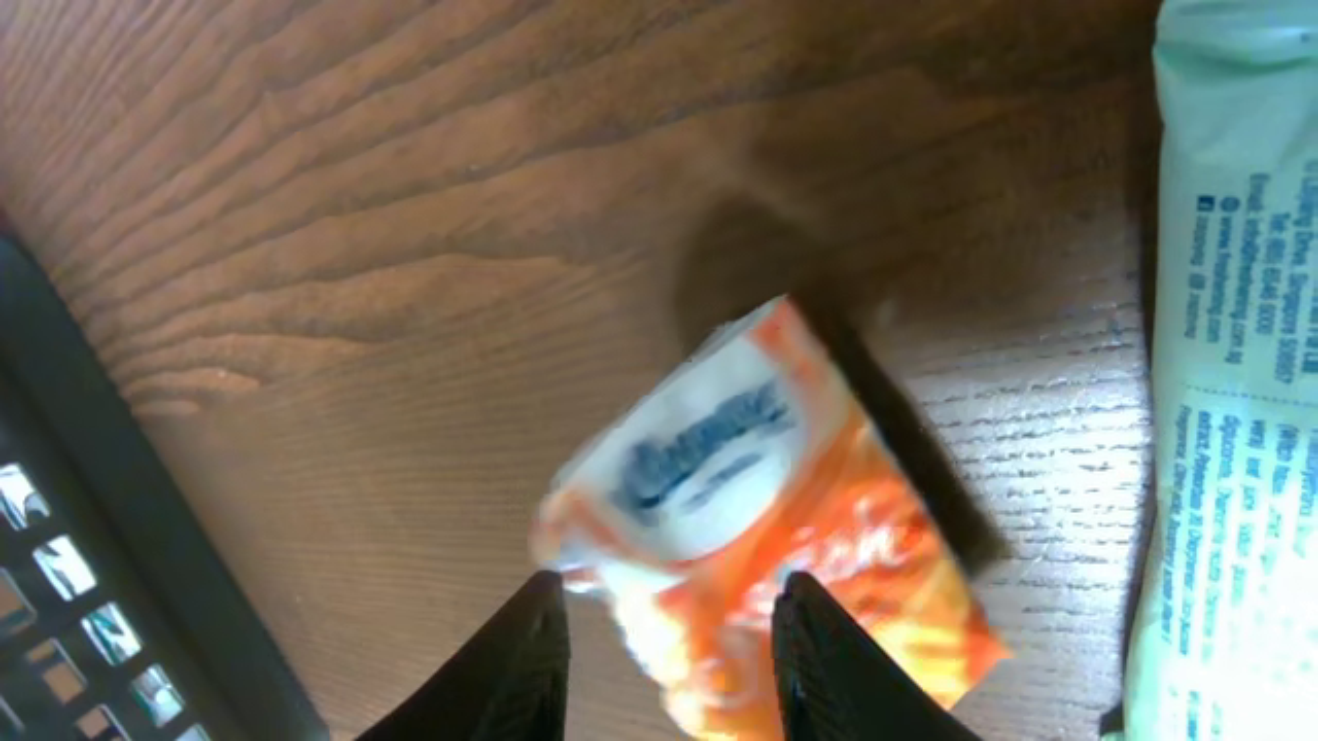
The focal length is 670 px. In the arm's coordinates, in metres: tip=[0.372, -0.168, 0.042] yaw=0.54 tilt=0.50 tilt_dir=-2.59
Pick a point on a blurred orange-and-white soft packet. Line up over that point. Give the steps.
Blurred orange-and-white soft packet: pixel (767, 517)
Spot straight below the gripper: (711, 537)
Error right in the image ≈ 0.007 m
Error up in the image ≈ 0.003 m
Image right, in the arm's axes = (cos(yaw), sin(yaw)) = (cos(0.54), sin(0.54)) = (0.858, 0.514)
Image up, in the arm's axes = (-sin(yaw), cos(yaw)) = (-0.514, 0.858)
Move = error right × image right + error up × image up = 0.007 × (0.858, 0.514) + 0.003 × (-0.514, 0.858) = (0.004, 0.006) m
Target = tip + move = (0.372, -0.168) + (0.004, 0.006) = (0.376, -0.162) m
Length of the move = √(0.004² + 0.006²) = 0.007 m
Already lined up (within 0.02 m)? 0.007 < 0.02, so yes
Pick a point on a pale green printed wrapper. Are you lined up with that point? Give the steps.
Pale green printed wrapper: pixel (1236, 371)
Spot straight below the gripper: (711, 537)
Error right in the image ≈ 0.058 m
Error up in the image ≈ 0.040 m
Image right, in the arm's axes = (cos(yaw), sin(yaw)) = (cos(0.54), sin(0.54)) = (0.858, 0.514)
Image up, in the arm's axes = (-sin(yaw), cos(yaw)) = (-0.514, 0.858)
Move = error right × image right + error up × image up = 0.058 × (0.858, 0.514) + 0.040 × (-0.514, 0.858) = (0.029, 0.064) m
Target = tip + move = (0.372, -0.168) + (0.029, 0.064) = (0.401, -0.104) m
Length of the move = √(0.029² + 0.064²) = 0.070 m
Lined up (within 0.02 m)? 0.070 ≥ 0.02, so no
